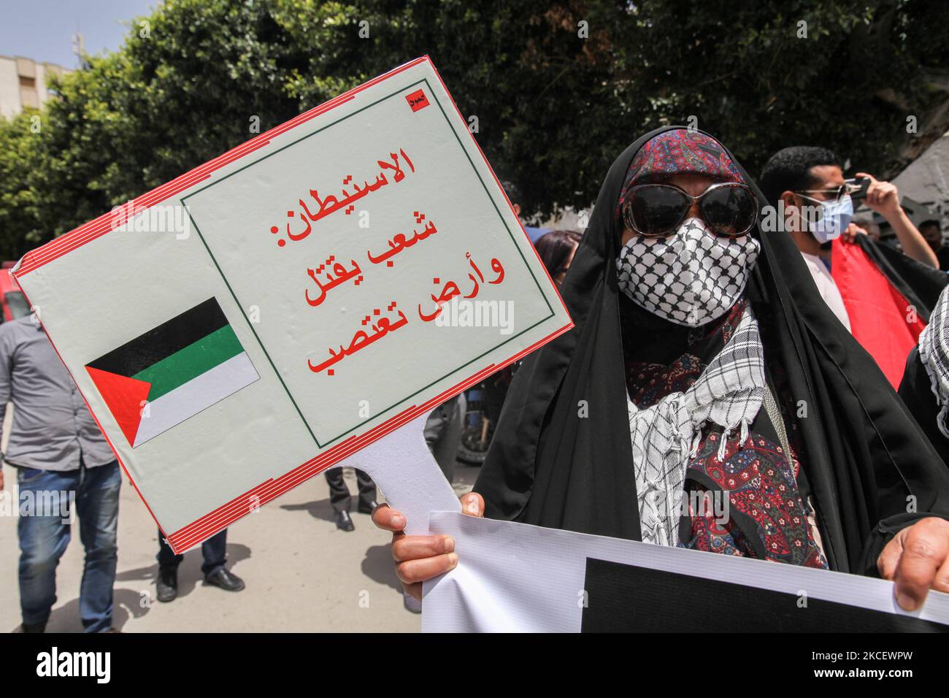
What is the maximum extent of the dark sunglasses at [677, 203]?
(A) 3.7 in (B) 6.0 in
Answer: (B)
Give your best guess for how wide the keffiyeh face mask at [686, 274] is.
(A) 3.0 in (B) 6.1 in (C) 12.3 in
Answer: (B)
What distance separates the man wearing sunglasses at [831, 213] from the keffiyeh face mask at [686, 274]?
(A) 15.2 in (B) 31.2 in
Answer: (B)
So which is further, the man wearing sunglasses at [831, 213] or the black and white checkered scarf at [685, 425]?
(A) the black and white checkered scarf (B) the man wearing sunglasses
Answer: (B)
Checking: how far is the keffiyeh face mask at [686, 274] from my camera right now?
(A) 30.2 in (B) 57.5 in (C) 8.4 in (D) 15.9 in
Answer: (A)
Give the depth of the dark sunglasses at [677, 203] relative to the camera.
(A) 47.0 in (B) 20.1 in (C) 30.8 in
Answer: (C)
